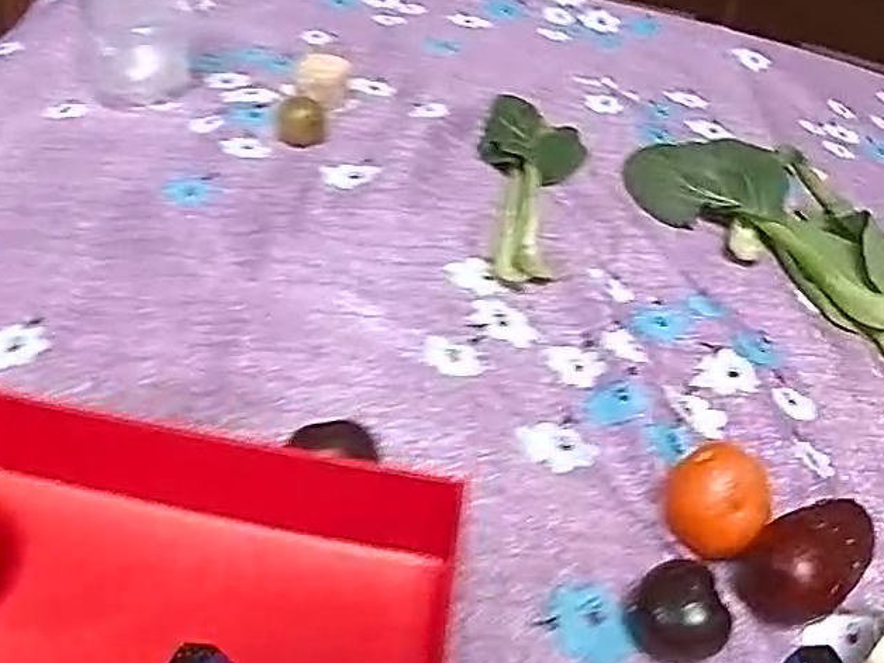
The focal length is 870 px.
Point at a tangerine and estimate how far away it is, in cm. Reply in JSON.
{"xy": [717, 499], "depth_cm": 24.2}
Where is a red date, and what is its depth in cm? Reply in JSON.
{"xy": [808, 558], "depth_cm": 23.0}
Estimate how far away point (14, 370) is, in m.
0.260
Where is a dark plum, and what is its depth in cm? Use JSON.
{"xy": [677, 611], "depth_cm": 22.1}
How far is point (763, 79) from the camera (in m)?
0.567
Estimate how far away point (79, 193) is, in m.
0.335
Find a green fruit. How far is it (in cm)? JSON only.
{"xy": [301, 121], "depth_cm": 37.9}
